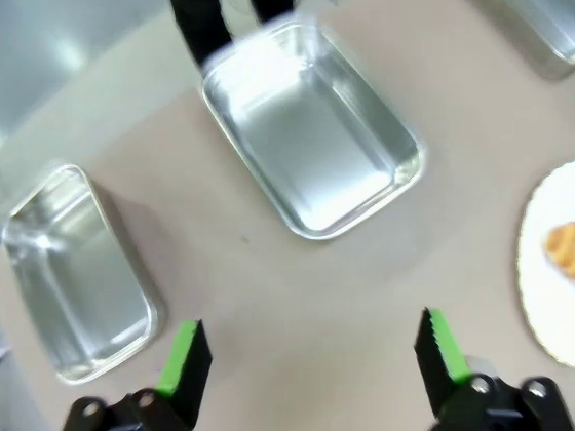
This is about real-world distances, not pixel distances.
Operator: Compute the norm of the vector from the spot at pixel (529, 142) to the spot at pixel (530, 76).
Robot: 8.9 cm
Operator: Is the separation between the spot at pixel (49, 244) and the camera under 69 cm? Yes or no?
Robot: yes
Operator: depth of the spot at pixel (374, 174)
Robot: 34.0 cm
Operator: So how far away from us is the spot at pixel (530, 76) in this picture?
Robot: 35.0 cm
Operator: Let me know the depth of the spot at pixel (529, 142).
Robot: 33.7 cm
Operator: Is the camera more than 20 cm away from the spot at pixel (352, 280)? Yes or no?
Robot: yes
